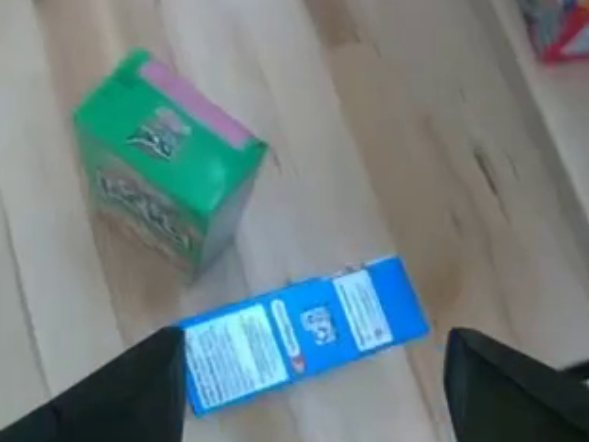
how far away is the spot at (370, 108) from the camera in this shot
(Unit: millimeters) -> From the lens, the spot at (370, 108) is about 418 mm away.
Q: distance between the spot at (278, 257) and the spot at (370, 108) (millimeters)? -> As the crow flies, the spot at (278, 257) to the spot at (370, 108) is 124 mm.
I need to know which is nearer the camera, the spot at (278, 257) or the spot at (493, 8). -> Of the two, the spot at (278, 257) and the spot at (493, 8), the one nearest the camera is the spot at (493, 8).
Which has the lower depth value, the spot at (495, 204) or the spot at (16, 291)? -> Out of the spot at (495, 204) and the spot at (16, 291), closest to the camera is the spot at (16, 291).
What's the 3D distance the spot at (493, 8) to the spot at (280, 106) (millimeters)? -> The spot at (493, 8) and the spot at (280, 106) are 161 mm apart.
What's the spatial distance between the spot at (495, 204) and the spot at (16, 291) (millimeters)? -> As the crow flies, the spot at (495, 204) to the spot at (16, 291) is 306 mm.
